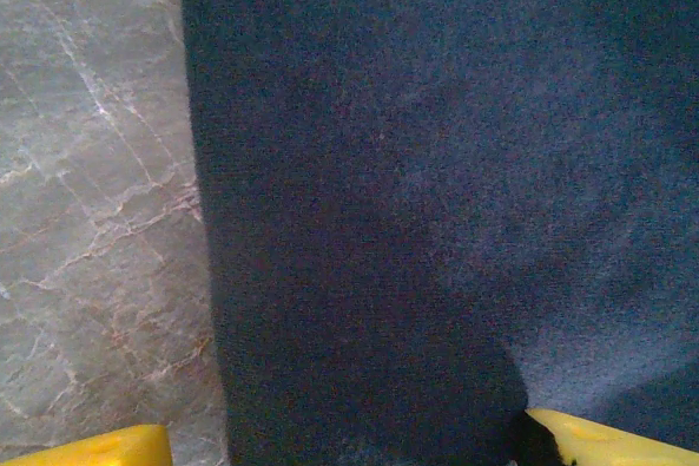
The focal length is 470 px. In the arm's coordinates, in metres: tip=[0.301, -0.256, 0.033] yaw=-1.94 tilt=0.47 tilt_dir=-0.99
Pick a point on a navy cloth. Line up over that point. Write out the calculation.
Navy cloth: at (456, 174)
Spot straight below the gripper: (326, 412)
Error right in the image ≈ 0.032 m
Error up in the image ≈ 0.054 m
Image right, in the arm's axes = (cos(yaw), sin(yaw)) = (cos(-1.94), sin(-1.94)) = (-0.361, -0.933)
Image up, in the arm's axes = (-sin(yaw), cos(yaw)) = (0.933, -0.361)
Move = error right × image right + error up × image up = 0.032 × (-0.361, -0.933) + 0.054 × (0.933, -0.361) = (0.039, -0.049) m
New position = tip + move = (0.301, -0.256) + (0.039, -0.049) = (0.340, -0.305) m
Length of the move = √(0.039² + (-0.049)²) = 0.063 m
Already lined up (within 0.02 m)? 0.063 ≥ 0.02, so no
